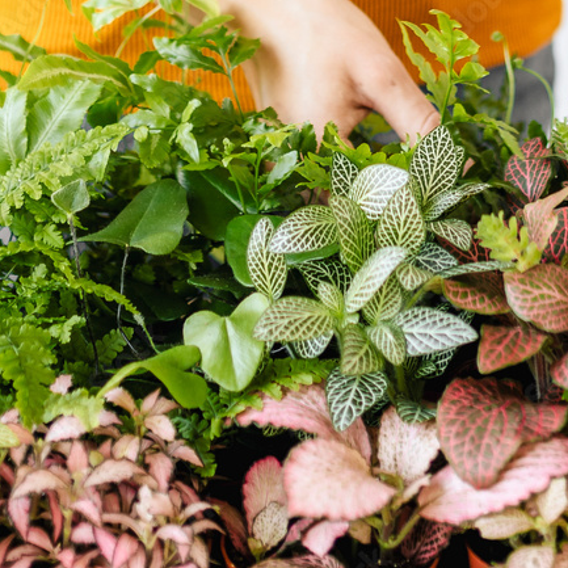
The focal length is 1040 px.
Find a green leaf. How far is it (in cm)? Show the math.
Pixel: (150, 219)
Opposite edges: (84, 240), (186, 198)
Apparent size = √((186 - 84)² + (240 - 198)²) = 110 px
True size ≈ 6.2 cm
Distance = focal length · true size / apparent size = 1040 · 6.2 / 110 = 58.6 cm
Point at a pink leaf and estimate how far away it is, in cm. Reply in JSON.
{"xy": [508, 484], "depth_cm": 49.8}
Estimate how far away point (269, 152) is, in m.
0.606
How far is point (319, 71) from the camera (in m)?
0.735
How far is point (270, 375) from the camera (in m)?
0.556
